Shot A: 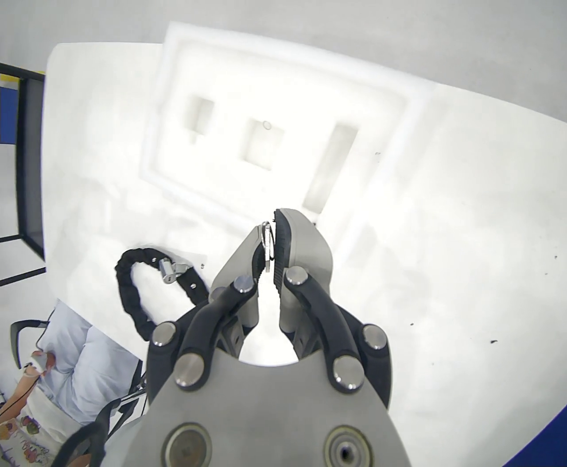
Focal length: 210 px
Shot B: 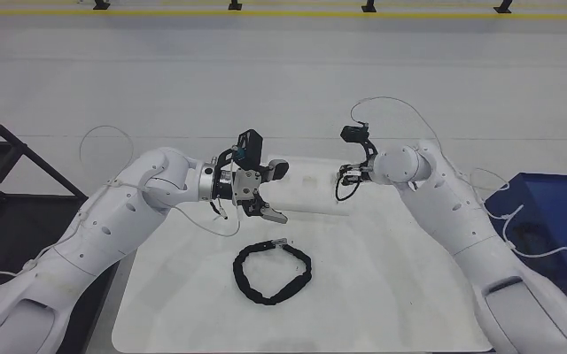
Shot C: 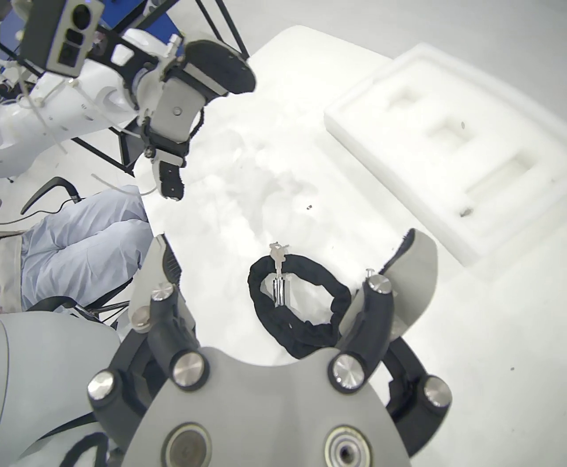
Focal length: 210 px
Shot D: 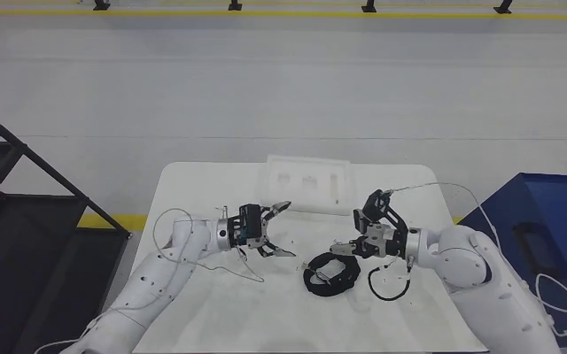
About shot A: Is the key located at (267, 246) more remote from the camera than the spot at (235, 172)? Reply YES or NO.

NO

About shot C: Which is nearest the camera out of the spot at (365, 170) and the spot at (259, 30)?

The spot at (365, 170)

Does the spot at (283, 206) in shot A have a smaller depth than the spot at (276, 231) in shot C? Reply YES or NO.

YES

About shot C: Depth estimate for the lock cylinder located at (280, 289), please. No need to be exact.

317 mm

